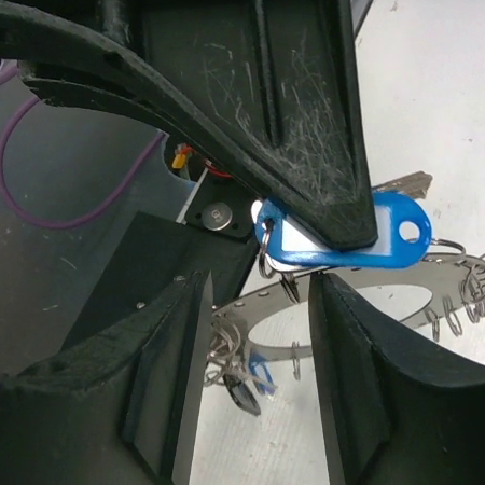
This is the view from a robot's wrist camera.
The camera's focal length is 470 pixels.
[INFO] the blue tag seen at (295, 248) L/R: right
